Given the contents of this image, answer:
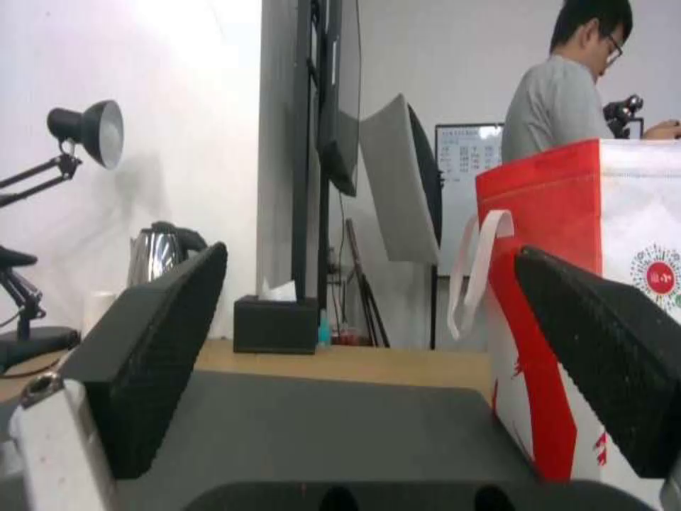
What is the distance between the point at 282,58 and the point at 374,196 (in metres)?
1.139

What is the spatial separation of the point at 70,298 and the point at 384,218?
5.247ft

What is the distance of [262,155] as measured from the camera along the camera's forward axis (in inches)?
38.54

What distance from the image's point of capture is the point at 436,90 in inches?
124.63

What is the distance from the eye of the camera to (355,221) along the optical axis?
324.9 centimetres

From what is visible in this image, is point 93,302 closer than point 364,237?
Yes

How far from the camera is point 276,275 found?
1.114 metres

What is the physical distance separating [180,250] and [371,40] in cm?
288.4

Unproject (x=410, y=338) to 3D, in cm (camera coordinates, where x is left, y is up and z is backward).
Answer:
(-65.1, -58.7, -323.1)

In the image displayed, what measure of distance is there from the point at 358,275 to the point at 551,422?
8.584ft

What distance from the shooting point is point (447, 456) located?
0.454 metres

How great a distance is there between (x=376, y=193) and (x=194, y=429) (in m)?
1.786

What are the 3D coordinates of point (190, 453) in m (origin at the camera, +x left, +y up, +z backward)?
(0.192, -0.190, -0.441)

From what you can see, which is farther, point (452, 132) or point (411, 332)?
point (411, 332)

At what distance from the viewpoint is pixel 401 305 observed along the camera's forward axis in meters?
3.235

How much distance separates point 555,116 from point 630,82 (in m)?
2.665

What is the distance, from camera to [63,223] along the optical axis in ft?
3.318

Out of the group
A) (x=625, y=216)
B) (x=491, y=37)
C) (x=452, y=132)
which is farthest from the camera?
(x=491, y=37)

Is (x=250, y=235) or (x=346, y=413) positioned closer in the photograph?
(x=346, y=413)

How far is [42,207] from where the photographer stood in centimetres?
101.5

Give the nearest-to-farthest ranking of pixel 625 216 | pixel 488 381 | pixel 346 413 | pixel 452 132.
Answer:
pixel 625 216
pixel 346 413
pixel 488 381
pixel 452 132

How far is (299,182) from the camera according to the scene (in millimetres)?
1080

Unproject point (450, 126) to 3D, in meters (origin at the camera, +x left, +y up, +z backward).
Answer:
(-0.887, 0.775, -2.778)
